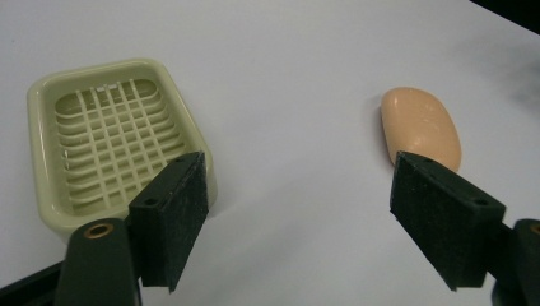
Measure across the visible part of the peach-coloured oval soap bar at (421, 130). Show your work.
Actual size ≈ 5.1 cm
Endpoints: (385, 130), (455, 130)
Apparent size = 455 - 385 = 70 px
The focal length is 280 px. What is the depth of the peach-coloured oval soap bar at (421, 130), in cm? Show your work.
Depth = focal length * actual size / apparent size = 280 * 5.1 / 70 = 20.4 cm
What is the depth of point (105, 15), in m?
0.287
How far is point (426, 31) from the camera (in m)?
0.357
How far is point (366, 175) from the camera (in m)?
0.200
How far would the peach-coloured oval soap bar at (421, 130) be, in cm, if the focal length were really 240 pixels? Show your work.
Depth = focal length * actual size / apparent size = 240 * 5.1 / 70 = 17.5 cm
